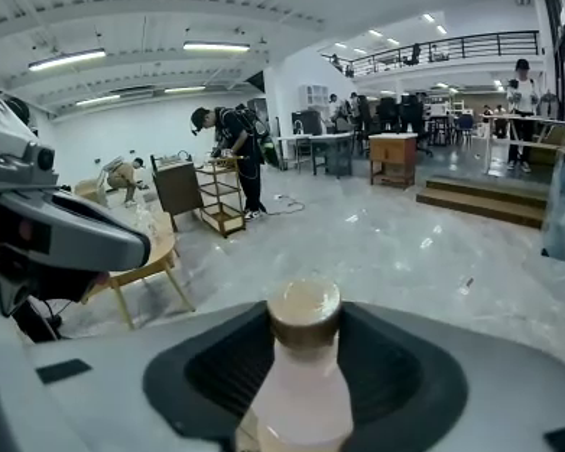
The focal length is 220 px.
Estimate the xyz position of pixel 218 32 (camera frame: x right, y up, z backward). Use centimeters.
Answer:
(-121.4, 325.6, -286.6)

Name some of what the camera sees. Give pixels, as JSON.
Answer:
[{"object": "bottle", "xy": [299, 400]}]

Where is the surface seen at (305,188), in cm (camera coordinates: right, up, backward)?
(35.9, 58.6, -338.4)

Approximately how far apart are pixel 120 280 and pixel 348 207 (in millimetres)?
2254

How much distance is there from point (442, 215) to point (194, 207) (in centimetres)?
279.3

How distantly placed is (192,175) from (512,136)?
13.411 feet

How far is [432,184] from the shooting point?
91.03 inches

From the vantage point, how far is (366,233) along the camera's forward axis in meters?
1.916

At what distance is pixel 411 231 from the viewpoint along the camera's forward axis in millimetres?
1781

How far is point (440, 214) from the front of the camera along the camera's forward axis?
1.936 m

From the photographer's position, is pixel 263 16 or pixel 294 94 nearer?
pixel 263 16

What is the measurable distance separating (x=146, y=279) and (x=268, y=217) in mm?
1409

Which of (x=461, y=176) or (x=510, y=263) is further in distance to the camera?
(x=461, y=176)

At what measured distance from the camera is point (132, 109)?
4.313 metres

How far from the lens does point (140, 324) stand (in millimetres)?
1286

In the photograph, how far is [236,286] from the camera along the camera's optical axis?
5.101 feet

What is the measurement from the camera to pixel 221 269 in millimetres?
1763

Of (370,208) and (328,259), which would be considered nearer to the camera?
(328,259)
